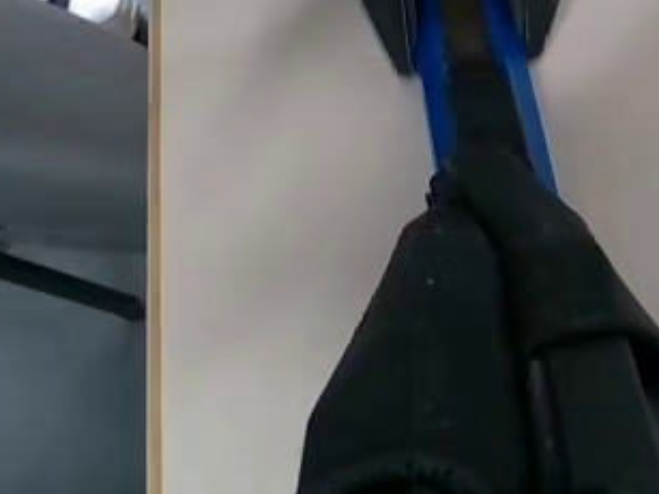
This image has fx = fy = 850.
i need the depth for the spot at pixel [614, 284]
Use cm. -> roughly 7 centimetres
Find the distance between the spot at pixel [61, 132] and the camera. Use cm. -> roughly 36 centimetres
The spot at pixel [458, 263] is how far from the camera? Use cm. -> roughly 7 centimetres
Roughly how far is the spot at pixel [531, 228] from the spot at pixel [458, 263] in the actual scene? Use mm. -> roughly 7 millimetres
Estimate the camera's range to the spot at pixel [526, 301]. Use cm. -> roughly 6 centimetres
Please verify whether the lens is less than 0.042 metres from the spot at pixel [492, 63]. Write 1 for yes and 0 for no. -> 0
